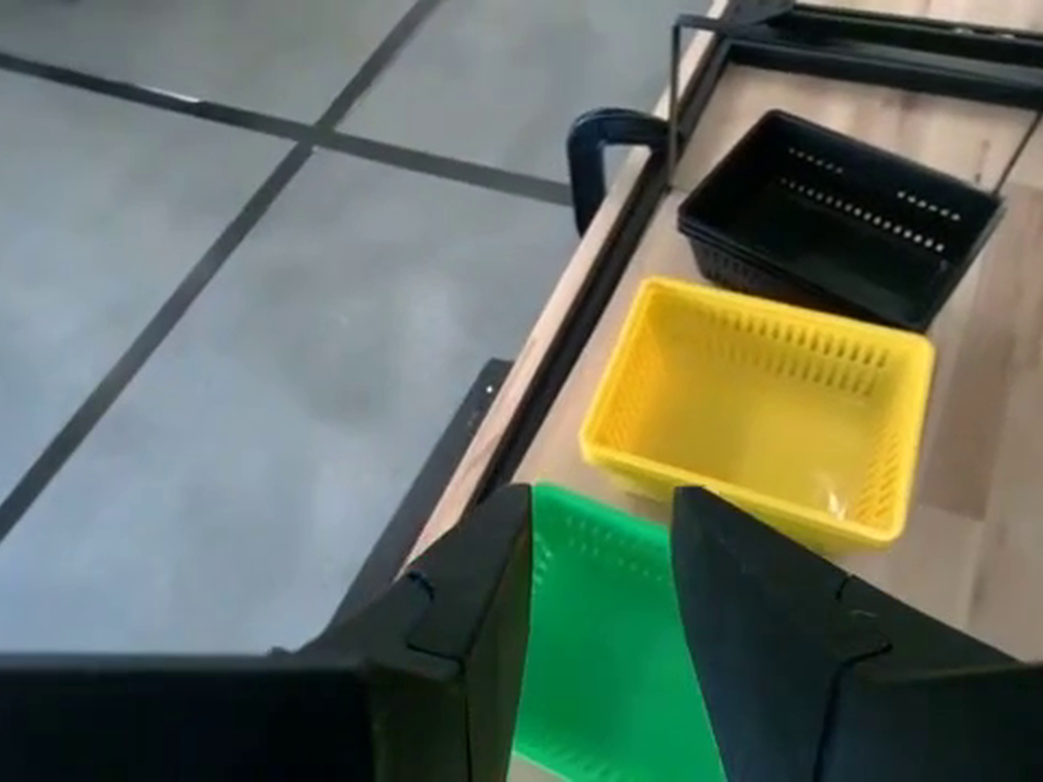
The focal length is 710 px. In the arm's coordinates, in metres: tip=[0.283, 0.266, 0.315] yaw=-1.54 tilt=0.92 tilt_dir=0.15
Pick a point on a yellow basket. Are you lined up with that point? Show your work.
Yellow basket: pixel (759, 405)
Spot straight below the gripper: (665, 736)
Gap right in the image ≈ 0.071 m
Gap up in the image ≈ 0.177 m
Image right, in the arm's axes = (cos(yaw), sin(yaw)) = (cos(-1.54), sin(-1.54)) = (0.031, -1.000)
Image up, in the arm's axes = (-sin(yaw), cos(yaw)) = (1.000, 0.031)
Move = gap right × image right + gap up × image up = 0.071 × (0.031, -1.000) + 0.177 × (1.000, 0.031) = (0.179, -0.066) m
New position = tip + move = (0.283, 0.266) + (0.179, -0.066) = (0.462, 0.200) m
Distance to move = √(0.179² + (-0.066)²) = 0.191 m
Lined up (within 0.02 m)? 0.191 ≥ 0.02, so no
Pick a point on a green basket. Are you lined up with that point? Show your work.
Green basket: pixel (611, 717)
Spot straight below the gripper: (665, 736)
Gap right in the image ≈ -0.026 m
Gap up in the image ≈ 0.009 m
Image right, in the arm's axes = (cos(yaw), sin(yaw)) = (cos(-1.54), sin(-1.54)) = (0.031, -1.000)
Image up, in the arm's axes = (-sin(yaw), cos(yaw)) = (1.000, 0.031)
Move = gap right × image right + gap up × image up = -0.026 × (0.031, -1.000) + 0.009 × (1.000, 0.031) = (0.008, 0.026) m
New position = tip + move = (0.283, 0.266) + (0.008, 0.026) = (0.291, 0.292) m
Distance to move = √(0.008² + 0.026²) = 0.027 m
Lined up (within 0.02 m)? 0.027 ≥ 0.02, so no
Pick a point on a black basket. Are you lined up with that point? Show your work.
Black basket: pixel (828, 226)
Spot straight below the gripper: (665, 736)
Gap right in the image ≈ 0.139 m
Gap up in the image ≈ 0.310 m
Image right, in the arm's axes = (cos(yaw), sin(yaw)) = (cos(-1.54), sin(-1.54)) = (0.031, -1.000)
Image up, in the arm's axes = (-sin(yaw), cos(yaw)) = (1.000, 0.031)
Move = gap right × image right + gap up × image up = 0.139 × (0.031, -1.000) + 0.310 × (1.000, 0.031) = (0.314, -0.129) m
New position = tip + move = (0.283, 0.266) + (0.314, -0.129) = (0.597, 0.137) m
Distance to move = √(0.314² + (-0.129)²) = 0.339 m
Lined up (within 0.02 m)? 0.339 ≥ 0.02, so no
